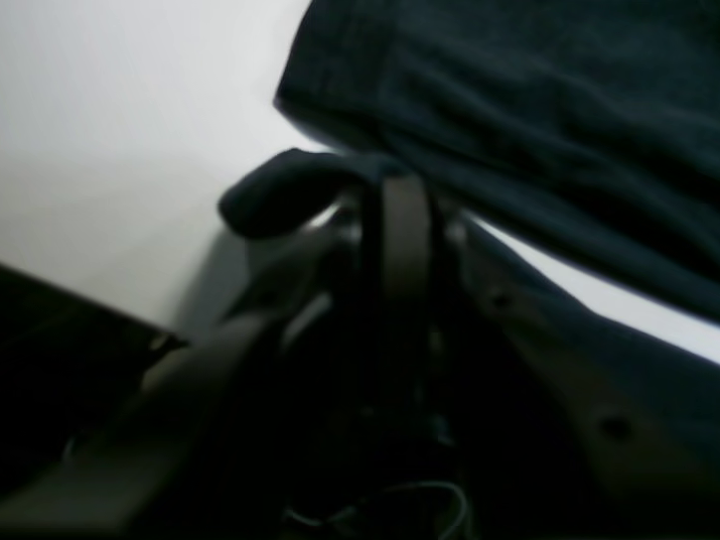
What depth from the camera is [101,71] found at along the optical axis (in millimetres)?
186

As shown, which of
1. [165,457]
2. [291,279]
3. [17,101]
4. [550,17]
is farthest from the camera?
[550,17]

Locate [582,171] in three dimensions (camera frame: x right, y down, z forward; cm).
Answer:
(8.7, -3.8, 20.8)

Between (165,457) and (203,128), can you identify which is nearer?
(165,457)

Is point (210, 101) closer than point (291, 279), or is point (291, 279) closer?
point (291, 279)

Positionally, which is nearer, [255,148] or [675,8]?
[255,148]

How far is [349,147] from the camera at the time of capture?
197 millimetres

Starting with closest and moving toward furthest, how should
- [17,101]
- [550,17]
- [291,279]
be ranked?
[291,279] < [17,101] < [550,17]

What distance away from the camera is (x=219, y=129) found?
7.44 inches

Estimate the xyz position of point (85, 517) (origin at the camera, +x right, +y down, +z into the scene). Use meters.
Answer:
(-0.025, 0.023, 0.052)

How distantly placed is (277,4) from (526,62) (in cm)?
10.1

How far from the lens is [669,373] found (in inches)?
7.95

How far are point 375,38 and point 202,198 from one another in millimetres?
90

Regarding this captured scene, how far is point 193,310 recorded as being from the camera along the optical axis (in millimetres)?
175

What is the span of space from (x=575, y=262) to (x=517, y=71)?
0.262 ft

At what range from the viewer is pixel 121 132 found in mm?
183

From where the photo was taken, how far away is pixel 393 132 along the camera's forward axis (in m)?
0.200

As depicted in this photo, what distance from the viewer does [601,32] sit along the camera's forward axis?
0.747 ft

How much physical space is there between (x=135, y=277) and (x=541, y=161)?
15.0 cm

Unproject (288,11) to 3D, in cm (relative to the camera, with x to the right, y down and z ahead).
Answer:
(-2.7, -9.7, 20.4)

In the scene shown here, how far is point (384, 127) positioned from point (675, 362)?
5.53 inches

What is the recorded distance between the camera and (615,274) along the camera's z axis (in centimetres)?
20.7

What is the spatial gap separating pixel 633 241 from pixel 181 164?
6.70 inches
